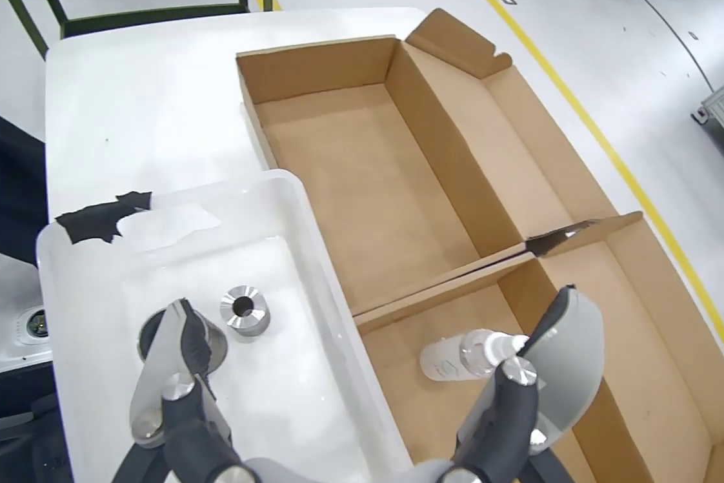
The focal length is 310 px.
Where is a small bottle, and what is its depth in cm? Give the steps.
Location: (472, 354)
Edge pixels: (472, 330), (475, 378)
Span in the image = √((475 − 472)² + (378 − 330)²) = 48 px
Actual span ≈ 3.8 cm
Distance from the camera = focal length × actual span ÷ span in the image = 310 × 3.8 ÷ 48 = 24.5 cm
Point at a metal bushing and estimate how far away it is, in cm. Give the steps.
Location: (245, 312)
Edge pixels: (230, 327), (262, 295)
Span in the image = √((262 − 230)² + (327 − 295)²) = 45 px
Actual span ≈ 3.7 cm
Distance from the camera = focal length × actual span ÷ span in the image = 310 × 3.7 ÷ 45 = 25.5 cm
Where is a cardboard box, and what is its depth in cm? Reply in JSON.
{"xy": [434, 170], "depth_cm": 40.5}
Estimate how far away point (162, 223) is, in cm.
25.7
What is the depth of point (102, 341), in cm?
28.1
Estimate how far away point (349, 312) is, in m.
0.232
